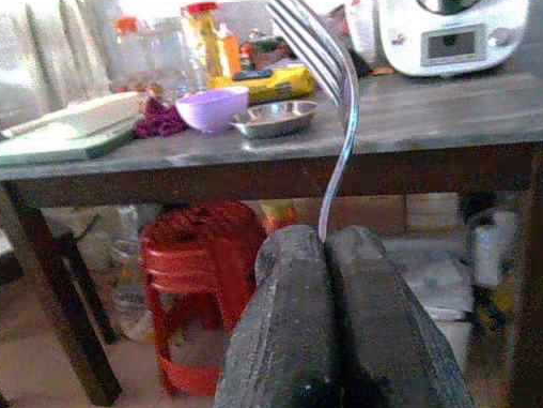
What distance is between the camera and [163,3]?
1.312 metres

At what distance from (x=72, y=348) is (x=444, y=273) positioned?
946 mm

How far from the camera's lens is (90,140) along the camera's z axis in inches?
33.03

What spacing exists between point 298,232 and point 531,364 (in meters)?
0.839

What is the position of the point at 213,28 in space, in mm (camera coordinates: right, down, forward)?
(-165, -495, 1245)

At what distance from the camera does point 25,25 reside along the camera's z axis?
1405 mm

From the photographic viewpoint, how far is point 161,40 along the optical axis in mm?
1313

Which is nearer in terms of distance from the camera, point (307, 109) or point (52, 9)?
point (307, 109)

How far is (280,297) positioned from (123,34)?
1.445 m

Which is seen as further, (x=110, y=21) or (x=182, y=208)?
(x=110, y=21)

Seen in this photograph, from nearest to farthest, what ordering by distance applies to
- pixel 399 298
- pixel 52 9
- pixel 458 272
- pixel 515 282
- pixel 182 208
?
pixel 399 298
pixel 515 282
pixel 458 272
pixel 182 208
pixel 52 9

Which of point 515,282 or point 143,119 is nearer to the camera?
point 515,282

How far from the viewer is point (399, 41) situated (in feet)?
3.079

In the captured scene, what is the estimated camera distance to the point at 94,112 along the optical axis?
89.6cm

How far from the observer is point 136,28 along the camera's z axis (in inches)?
52.03

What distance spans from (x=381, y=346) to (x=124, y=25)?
4.758 ft

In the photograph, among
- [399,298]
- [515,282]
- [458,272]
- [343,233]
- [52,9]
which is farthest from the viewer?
[52,9]

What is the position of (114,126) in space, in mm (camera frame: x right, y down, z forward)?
(-332, -163, 929)

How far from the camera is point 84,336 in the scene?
1.100 meters

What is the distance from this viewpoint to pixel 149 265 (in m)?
1.006

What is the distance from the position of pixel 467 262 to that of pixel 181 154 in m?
0.771

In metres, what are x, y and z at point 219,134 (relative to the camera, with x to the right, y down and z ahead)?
(-0.095, -0.128, 0.805)

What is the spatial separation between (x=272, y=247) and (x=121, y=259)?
1245 mm
